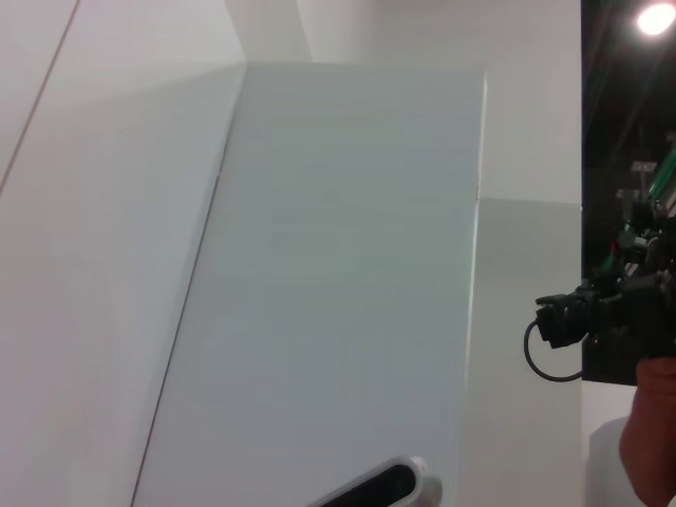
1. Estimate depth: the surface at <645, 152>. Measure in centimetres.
503.6
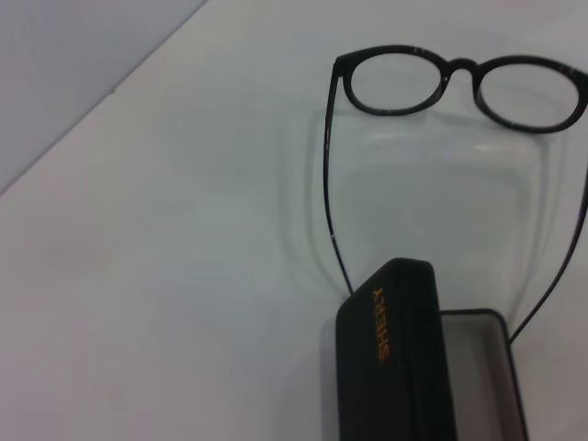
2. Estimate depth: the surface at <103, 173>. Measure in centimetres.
36.0
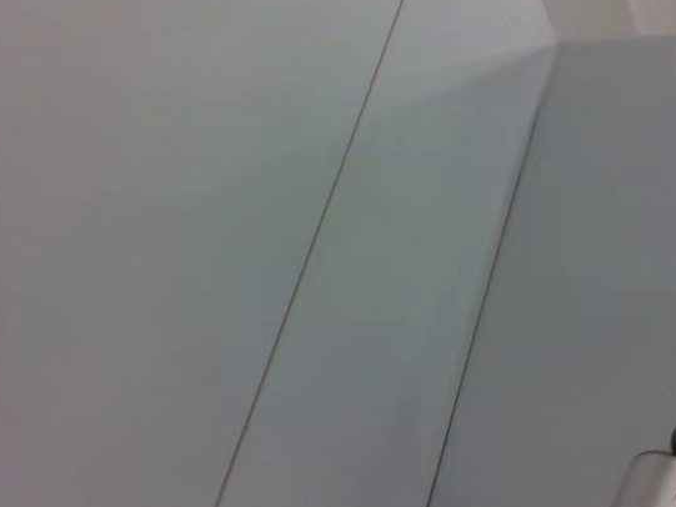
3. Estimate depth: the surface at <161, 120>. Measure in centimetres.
51.5
